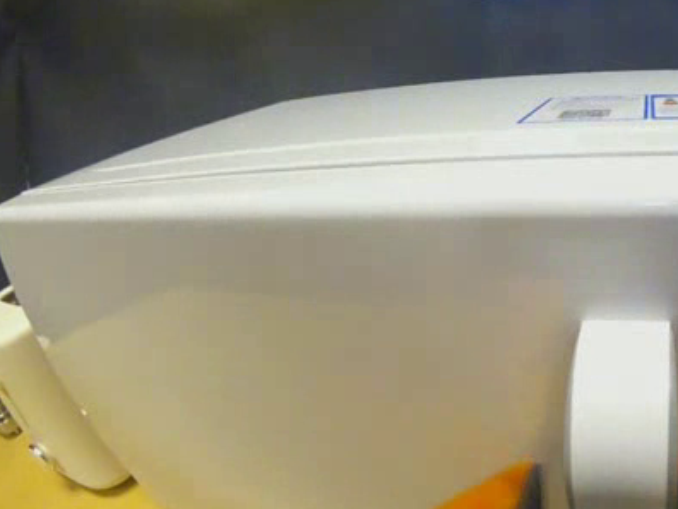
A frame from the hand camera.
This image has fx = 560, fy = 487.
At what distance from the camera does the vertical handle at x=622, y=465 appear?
9.0 cm.
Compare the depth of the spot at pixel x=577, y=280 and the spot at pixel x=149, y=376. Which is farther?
The spot at pixel x=149, y=376.
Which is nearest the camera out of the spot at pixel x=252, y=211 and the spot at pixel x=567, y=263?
The spot at pixel x=567, y=263.
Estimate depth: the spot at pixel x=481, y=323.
12.0 cm.
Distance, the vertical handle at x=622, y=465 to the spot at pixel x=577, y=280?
4.3 cm.
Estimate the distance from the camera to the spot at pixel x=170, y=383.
20.5 cm.
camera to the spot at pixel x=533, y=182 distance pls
10.3 cm.
